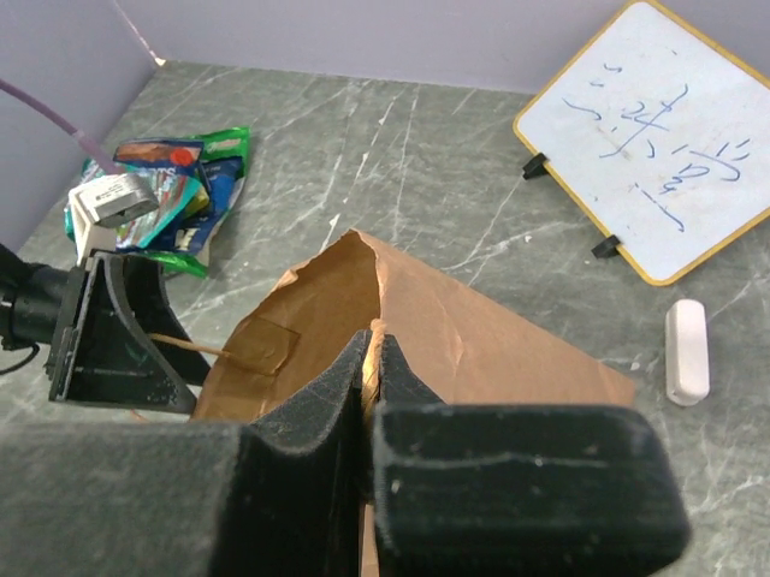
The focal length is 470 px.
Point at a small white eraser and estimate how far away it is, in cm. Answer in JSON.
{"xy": [688, 385], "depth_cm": 44.7}
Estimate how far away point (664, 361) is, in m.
0.498
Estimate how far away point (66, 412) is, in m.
0.600
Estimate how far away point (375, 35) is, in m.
0.722
